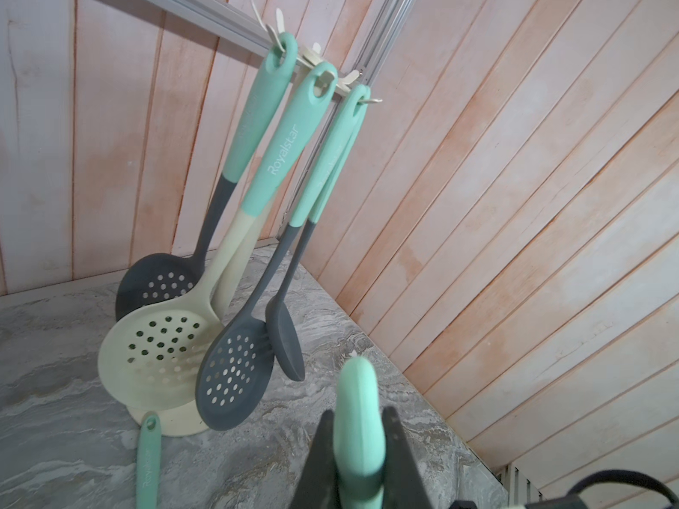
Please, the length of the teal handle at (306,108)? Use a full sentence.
Taking its longest dimension, the teal handle at (306,108) measures about 108 millimeters.
